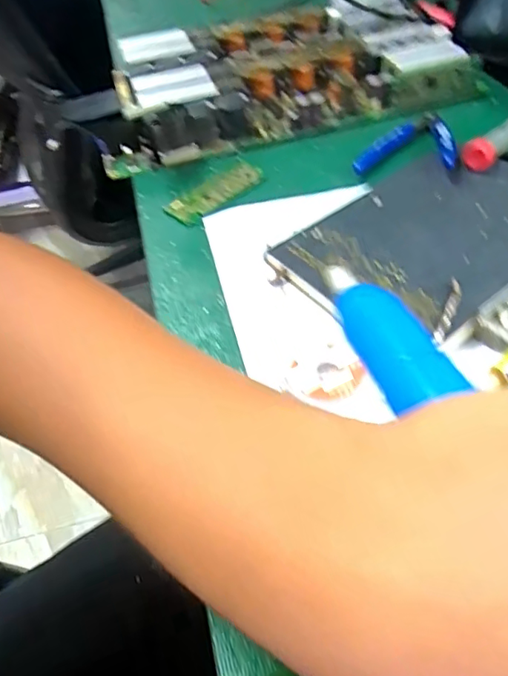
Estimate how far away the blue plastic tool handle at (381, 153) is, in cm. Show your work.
Endpoints: (353, 170), (416, 125)
True size ≈ 6.6 cm
Size in the image = √((416 − 353)² + (170 − 125)²) = 77 px
Focal length ≈ 550 px
Distance = focal length × true size / size in the image = 550 × 6.6 / 77 = 47.1 cm
